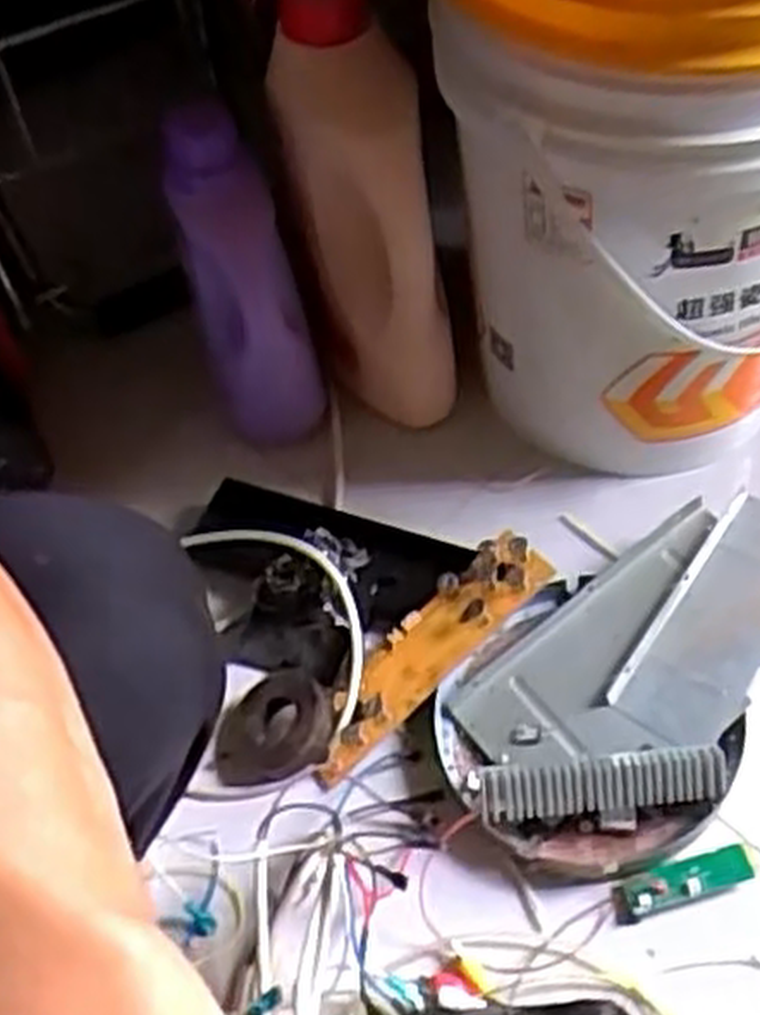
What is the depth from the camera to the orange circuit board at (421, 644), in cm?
77.8
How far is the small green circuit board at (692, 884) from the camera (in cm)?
69.6
